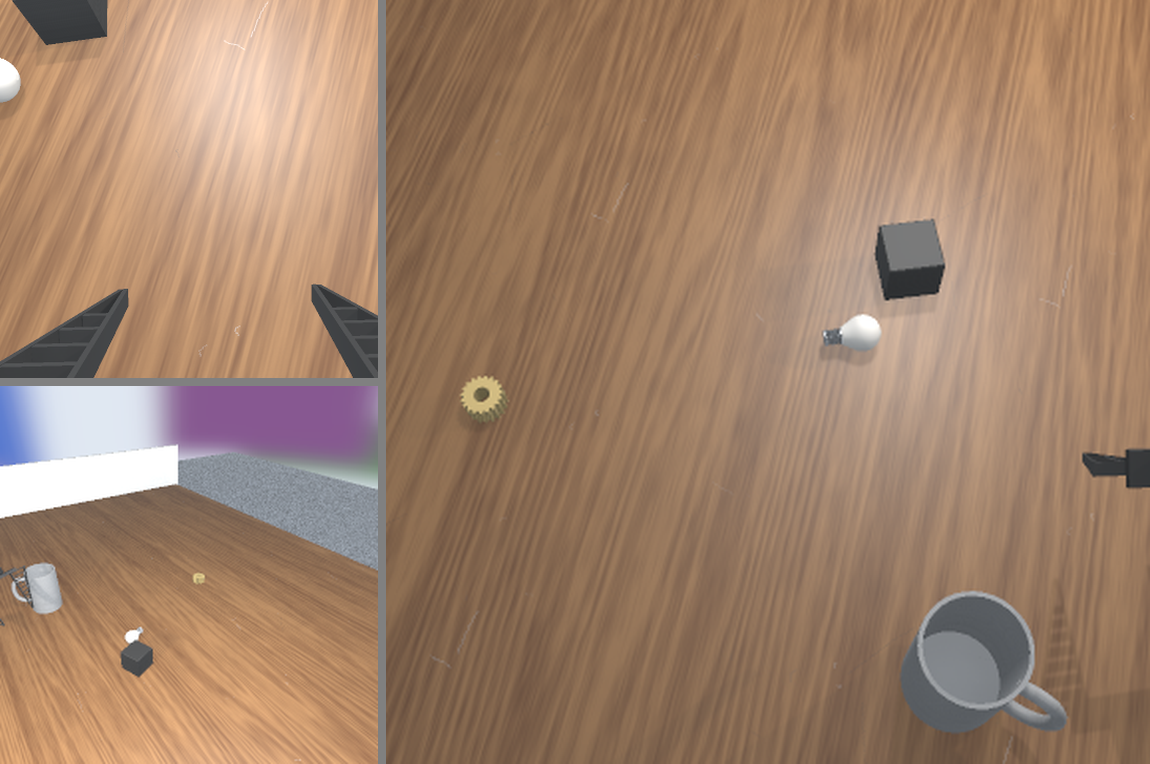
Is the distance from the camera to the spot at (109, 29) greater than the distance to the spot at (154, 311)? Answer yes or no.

yes

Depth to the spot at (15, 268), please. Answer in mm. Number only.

265

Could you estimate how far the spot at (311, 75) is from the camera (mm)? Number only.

273

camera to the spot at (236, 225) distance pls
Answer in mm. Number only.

249

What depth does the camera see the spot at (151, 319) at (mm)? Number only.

240

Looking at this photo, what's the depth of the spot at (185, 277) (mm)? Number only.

244

